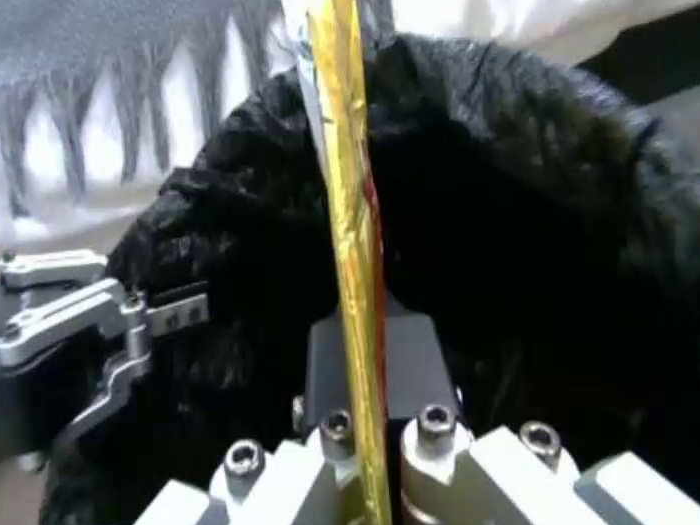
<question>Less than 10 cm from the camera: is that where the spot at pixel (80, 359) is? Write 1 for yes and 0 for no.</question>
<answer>0</answer>
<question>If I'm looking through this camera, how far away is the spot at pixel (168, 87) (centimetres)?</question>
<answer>About 47.5 cm.</answer>
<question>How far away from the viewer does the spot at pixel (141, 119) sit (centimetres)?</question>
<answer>About 47.4 cm.</answer>
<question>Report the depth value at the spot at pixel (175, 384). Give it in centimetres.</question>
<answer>About 23.0 cm.</answer>
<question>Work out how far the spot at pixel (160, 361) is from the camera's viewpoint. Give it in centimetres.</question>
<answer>About 22.4 cm.</answer>
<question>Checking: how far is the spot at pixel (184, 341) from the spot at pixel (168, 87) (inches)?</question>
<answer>About 12.2 in.</answer>
